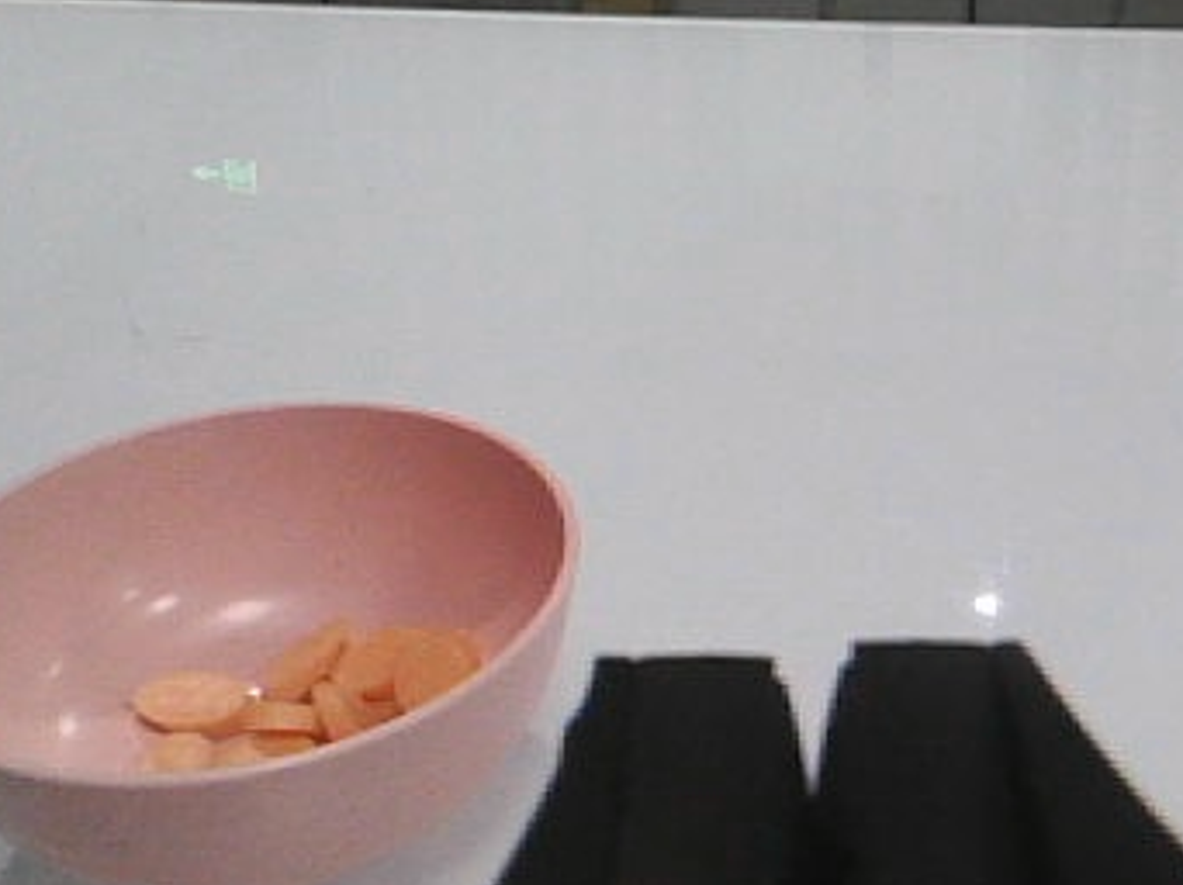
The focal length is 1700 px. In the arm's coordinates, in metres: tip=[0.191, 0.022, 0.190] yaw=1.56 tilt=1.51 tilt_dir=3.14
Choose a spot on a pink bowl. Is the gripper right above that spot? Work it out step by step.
Pink bowl: pixel (185, 544)
Spot straight below the gripper: (816, 779)
Offset right in the image ≈ -0.151 m
Offset up in the image ≈ 0.250 m
Image right, in the arm's axes = (cos(yaw), sin(yaw)) = (cos(1.56), sin(1.56)) = (0.011, 1.000)
Image up, in the arm's axes = (-sin(yaw), cos(yaw)) = (-1.000, 0.011)
Move = offset right · image right + offset up · image up = -0.151 · (0.011, 1.000) + 0.250 · (-1.000, 0.011) = (-0.252, -0.148) m
Target = tip + move = (0.191, 0.022) + (-0.252, -0.148) = (-0.061, -0.126) m
Length of the move = √((-0.252)² + (-0.148)²) = 0.292 m
Lined up (within 0.02 m)? 0.292 ≥ 0.02, so no
